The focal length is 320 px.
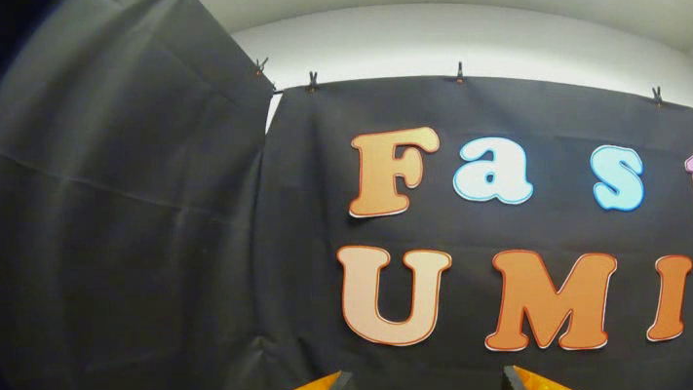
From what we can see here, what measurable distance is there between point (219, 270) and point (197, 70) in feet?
2.140

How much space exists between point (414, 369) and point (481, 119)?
2.519 feet

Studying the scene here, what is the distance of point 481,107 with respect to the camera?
815 millimetres

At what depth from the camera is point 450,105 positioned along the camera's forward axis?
0.854 m

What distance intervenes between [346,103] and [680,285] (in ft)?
3.881

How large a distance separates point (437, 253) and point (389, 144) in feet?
1.214

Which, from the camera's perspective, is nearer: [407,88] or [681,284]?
[681,284]

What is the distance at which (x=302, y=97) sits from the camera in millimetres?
1069

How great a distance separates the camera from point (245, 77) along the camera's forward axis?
39.17 inches

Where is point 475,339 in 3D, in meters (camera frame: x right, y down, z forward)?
(0.275, 0.366, 0.579)

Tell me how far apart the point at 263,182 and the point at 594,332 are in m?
1.044

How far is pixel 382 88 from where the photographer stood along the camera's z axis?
3.183 feet

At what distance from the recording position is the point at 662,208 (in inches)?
20.20

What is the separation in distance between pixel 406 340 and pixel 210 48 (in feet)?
3.548

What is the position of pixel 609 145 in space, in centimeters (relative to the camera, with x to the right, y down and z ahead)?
(70.4, -18.8, 62.6)

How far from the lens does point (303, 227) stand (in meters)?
0.884

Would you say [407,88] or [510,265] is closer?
[510,265]

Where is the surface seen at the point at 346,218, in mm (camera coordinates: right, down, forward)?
(-1, 70, 815)

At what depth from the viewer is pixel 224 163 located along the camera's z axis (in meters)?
0.906

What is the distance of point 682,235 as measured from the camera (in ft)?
1.510
